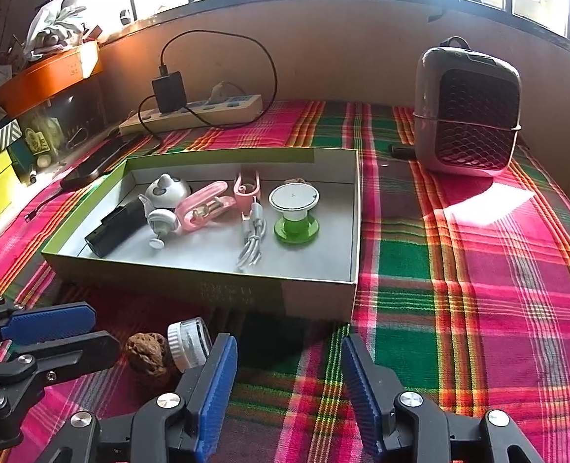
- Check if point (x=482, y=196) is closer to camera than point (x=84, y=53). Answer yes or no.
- yes
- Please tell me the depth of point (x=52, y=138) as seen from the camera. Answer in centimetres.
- 45.8 cm
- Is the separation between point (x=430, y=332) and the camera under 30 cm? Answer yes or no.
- yes
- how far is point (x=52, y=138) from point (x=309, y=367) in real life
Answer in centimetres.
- 63.2 cm
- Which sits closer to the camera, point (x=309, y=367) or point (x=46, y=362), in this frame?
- point (x=46, y=362)
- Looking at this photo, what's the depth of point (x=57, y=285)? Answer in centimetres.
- 20.8 cm
